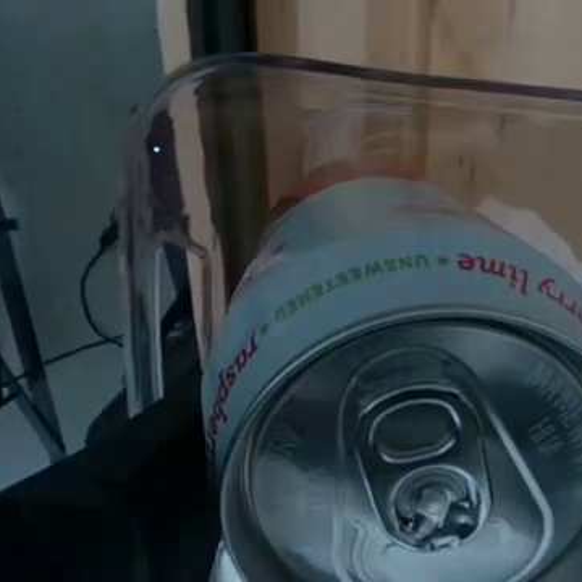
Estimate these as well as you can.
Please find the distance between the can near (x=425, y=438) and the gripper's fingertips. Measure in cm. Leave out the unit. Answer: 3.5
